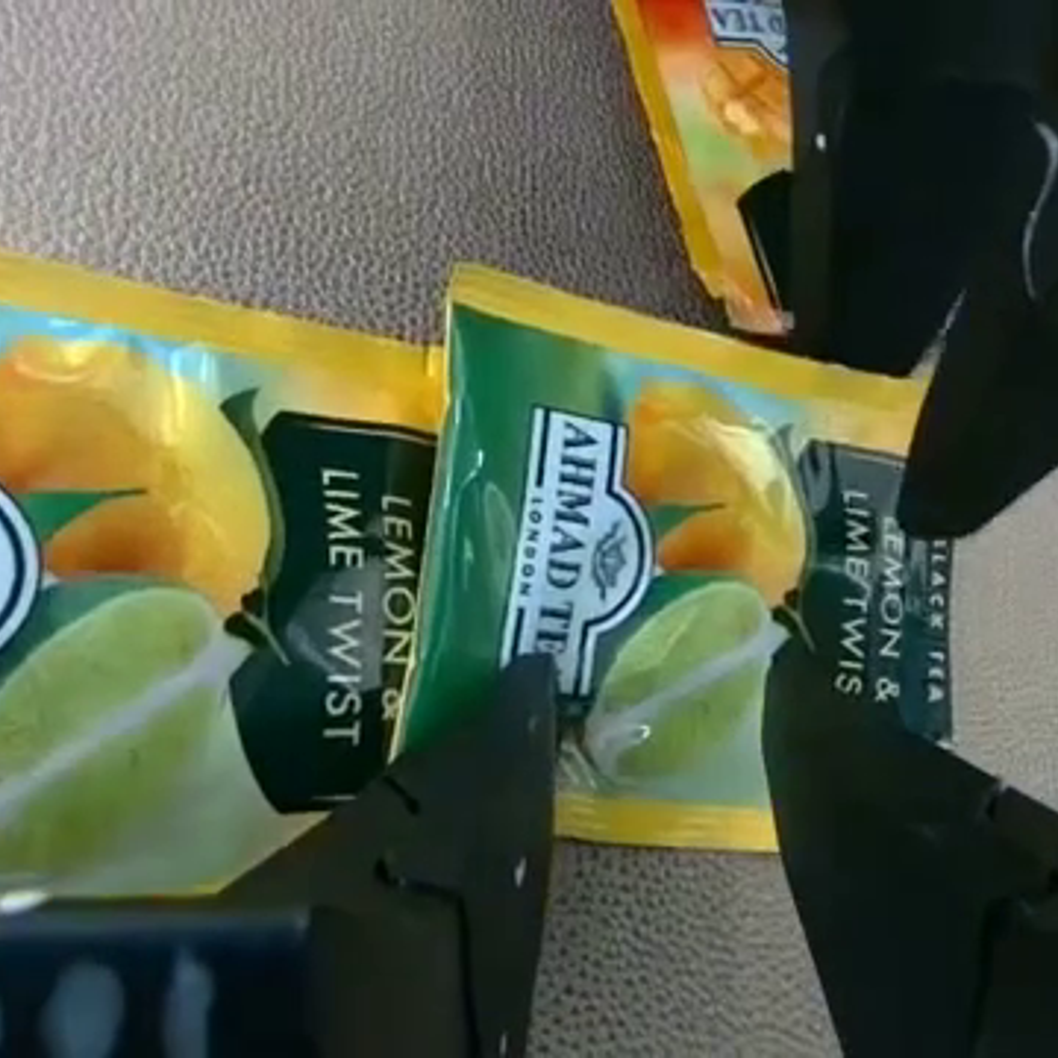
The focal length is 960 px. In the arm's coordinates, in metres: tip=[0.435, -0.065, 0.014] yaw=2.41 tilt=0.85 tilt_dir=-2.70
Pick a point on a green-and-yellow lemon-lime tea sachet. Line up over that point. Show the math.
Green-and-yellow lemon-lime tea sachet: pixel (659, 559)
Spot straight below the gripper: (666, 703)
Error right in the picture: about -0.003 m
Error up in the picture: about 0.015 m
Picture right, in the arm's axes = (cos(yaw), sin(yaw)) = (cos(2.41), sin(2.41)) = (-0.744, 0.668)
Picture up, in the arm's axes = (-sin(yaw), cos(yaw)) = (-0.668, -0.744)
Move = error right * picture right + error up * picture up = -0.003 * (-0.744, 0.668) + 0.015 * (-0.668, -0.744) = (-0.008, -0.013) m
Target = tip + move = (0.435, -0.065) + (-0.008, -0.013) = (0.427, -0.078) m
Distance to move = sqrt((-0.008)^2 + (-0.013)^2) = 0.015 m
Lined up already (within 0.02 m)? 0.015 < 0.02, so yes
